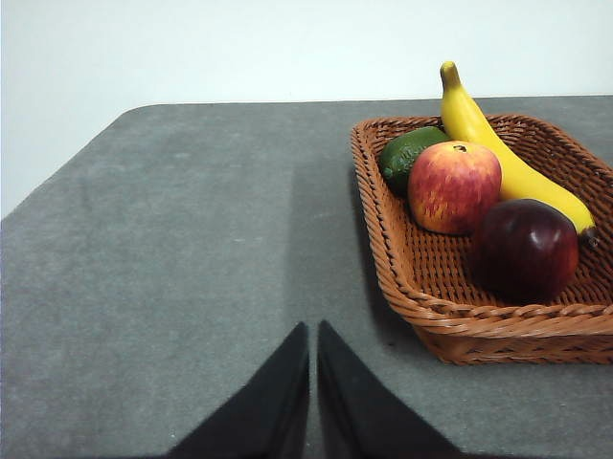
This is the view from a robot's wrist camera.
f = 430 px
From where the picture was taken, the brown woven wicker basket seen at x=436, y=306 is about 8.3in away.
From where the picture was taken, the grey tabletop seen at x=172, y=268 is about 13.1in away.
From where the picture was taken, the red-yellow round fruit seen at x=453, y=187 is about 12.5in away.
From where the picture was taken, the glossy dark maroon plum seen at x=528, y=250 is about 9.7in away.
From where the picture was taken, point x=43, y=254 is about 13.7in away.
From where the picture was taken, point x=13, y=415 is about 9.0in away.
